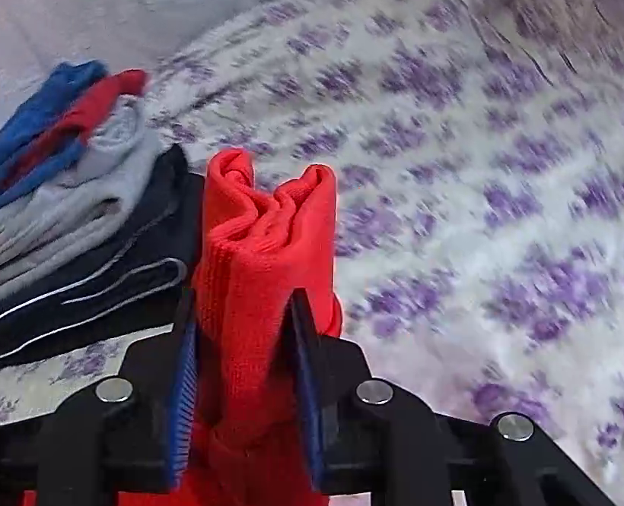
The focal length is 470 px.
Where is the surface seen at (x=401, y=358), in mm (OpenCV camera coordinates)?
(47, 55, 239)

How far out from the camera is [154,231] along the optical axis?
0.340 meters

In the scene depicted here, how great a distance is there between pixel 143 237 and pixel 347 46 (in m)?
0.351

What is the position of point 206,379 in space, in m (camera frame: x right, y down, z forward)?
(-0.025, 0.032, 0.111)

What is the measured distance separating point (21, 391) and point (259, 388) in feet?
0.959

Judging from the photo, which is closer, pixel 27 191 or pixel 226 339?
pixel 226 339

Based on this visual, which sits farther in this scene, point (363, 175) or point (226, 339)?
point (363, 175)

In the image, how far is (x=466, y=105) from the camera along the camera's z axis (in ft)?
1.548

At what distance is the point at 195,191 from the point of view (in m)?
0.404

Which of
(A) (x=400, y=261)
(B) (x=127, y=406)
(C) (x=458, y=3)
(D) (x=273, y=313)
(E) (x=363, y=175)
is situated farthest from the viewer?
(C) (x=458, y=3)

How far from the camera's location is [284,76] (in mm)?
551

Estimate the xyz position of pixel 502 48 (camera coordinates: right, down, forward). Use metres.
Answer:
(0.241, -0.237, 0.499)

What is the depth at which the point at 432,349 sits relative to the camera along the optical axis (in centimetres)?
23.6

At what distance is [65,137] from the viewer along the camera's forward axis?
12.09 inches

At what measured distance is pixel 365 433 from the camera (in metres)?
0.076

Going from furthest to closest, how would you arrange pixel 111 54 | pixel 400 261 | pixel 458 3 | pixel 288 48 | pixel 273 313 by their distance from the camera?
pixel 111 54 → pixel 288 48 → pixel 458 3 → pixel 400 261 → pixel 273 313

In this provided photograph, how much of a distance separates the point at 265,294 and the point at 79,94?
0.322 metres

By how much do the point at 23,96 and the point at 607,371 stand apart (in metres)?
0.832

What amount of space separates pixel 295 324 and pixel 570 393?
0.151 m

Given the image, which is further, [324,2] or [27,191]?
[324,2]

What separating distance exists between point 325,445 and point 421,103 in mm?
479

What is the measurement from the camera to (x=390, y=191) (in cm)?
37.8

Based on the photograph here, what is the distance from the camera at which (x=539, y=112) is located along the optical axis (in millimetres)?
408
